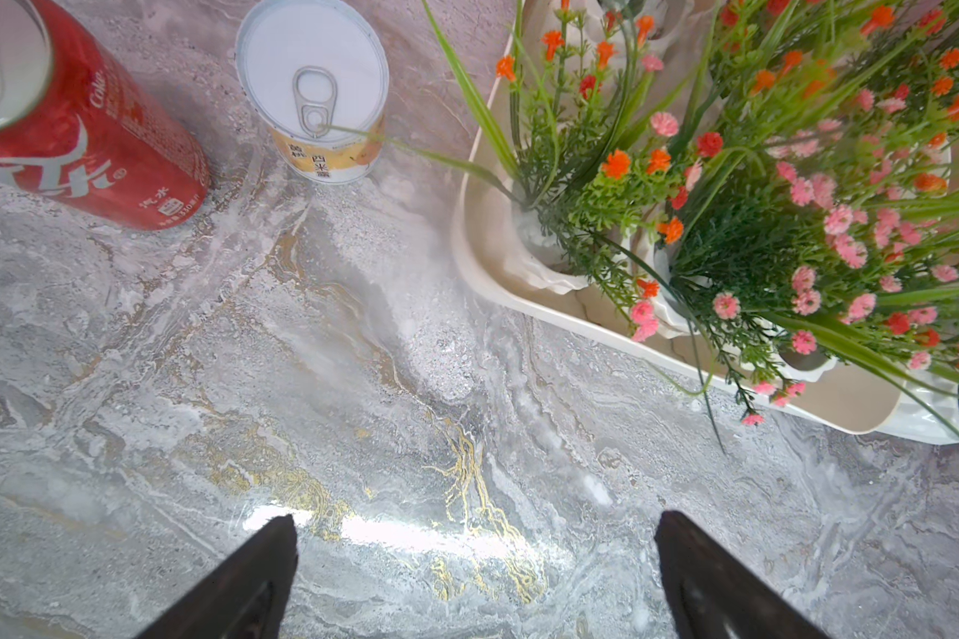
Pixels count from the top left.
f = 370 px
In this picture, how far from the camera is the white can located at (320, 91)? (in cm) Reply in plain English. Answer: The distance between the lens and the white can located at (320, 91) is 19.7 centimetres.
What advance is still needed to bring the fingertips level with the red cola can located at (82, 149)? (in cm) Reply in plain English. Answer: In the gripper's forward direction, the gap from the tips to the red cola can located at (82, 149) measures 9.0 centimetres.
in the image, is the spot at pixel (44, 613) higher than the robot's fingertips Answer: No.
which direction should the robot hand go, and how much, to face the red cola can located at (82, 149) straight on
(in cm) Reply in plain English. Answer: The alignment correction needed for the red cola can located at (82, 149) in the end effector's frame is 15.0 centimetres to the left and 7.8 centimetres up.
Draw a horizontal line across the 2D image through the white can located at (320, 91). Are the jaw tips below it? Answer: Yes.
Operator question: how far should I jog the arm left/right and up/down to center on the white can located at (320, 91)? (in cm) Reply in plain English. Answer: The end effector points straight at the white can located at (320, 91) after shifting 8.3 centimetres to the left and 10.0 centimetres up.
